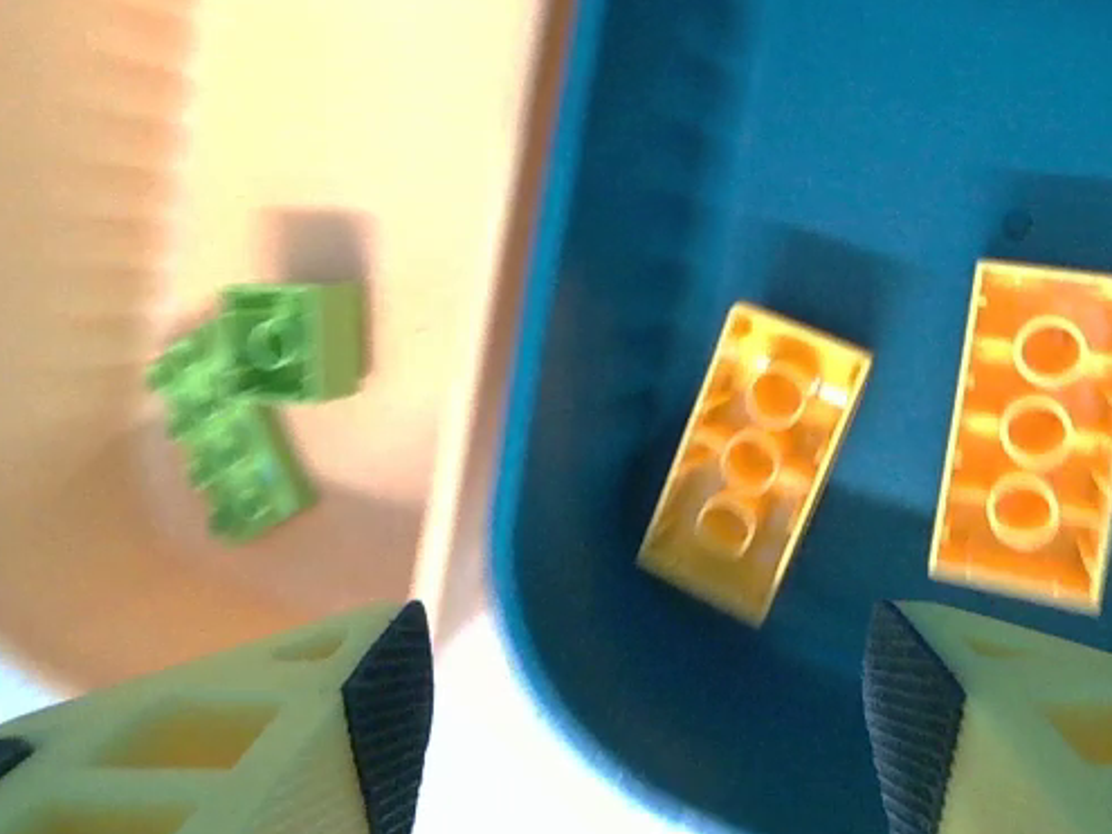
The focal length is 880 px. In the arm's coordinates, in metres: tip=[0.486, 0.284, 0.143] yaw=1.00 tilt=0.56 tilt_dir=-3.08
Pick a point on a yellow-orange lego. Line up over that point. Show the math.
Yellow-orange lego: at (782, 383)
Where the gripper would land: (810, 471)
Gap right in the image ≈ -0.005 m
Gap up in the image ≈ 0.019 m
Image right, in the arm's axes = (cos(yaw), sin(yaw)) = (cos(1.00), sin(1.00)) = (0.540, 0.841)
Image up, in the arm's axes = (-sin(yaw), cos(yaw)) = (-0.841, 0.540)
Move = gap right × image right + gap up × image up = -0.005 × (0.540, 0.841) + 0.019 × (-0.841, 0.540) = (-0.019, 0.006) m
Goal = tip + move = (0.486, 0.284) + (-0.019, 0.006) = (0.467, 0.290) m
Distance to move = √((-0.019)² + 0.006²) = 0.01992 m
Already lined up (within 0.02 m)? 0.01992 < 0.02, so yes
